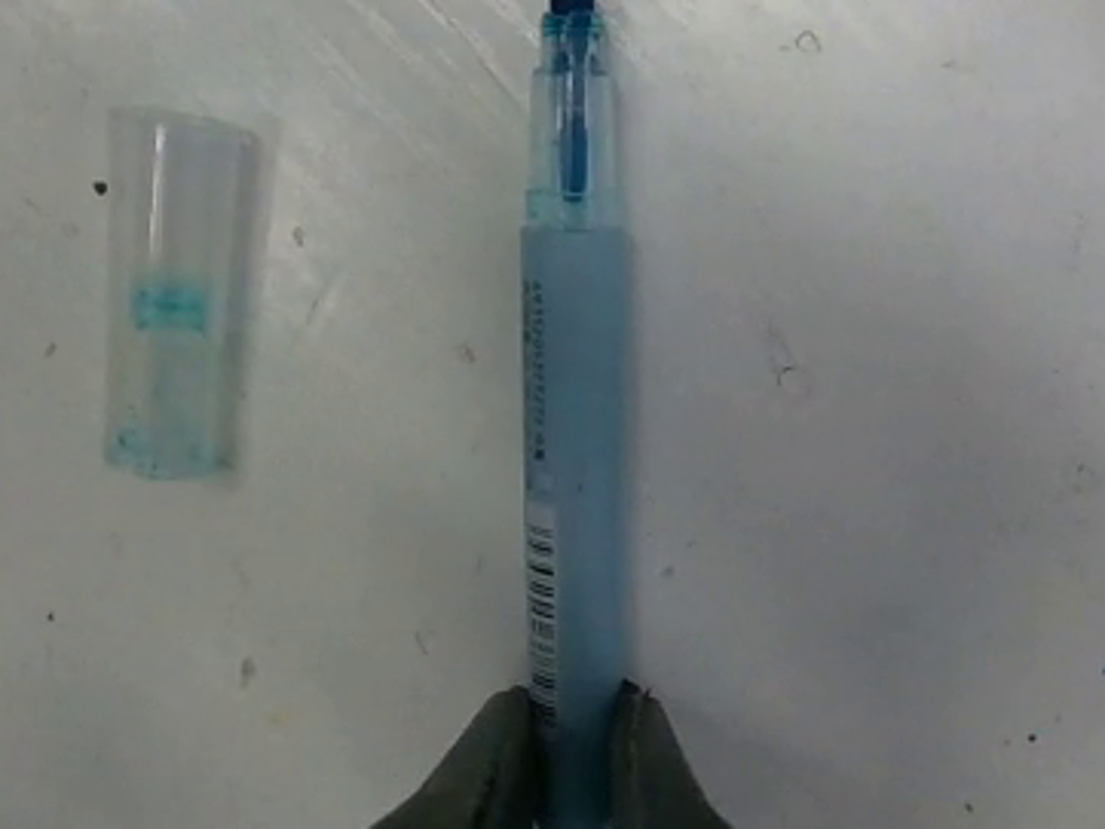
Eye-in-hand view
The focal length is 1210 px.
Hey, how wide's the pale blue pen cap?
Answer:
1.6 cm.
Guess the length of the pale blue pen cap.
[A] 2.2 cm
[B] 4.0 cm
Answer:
B
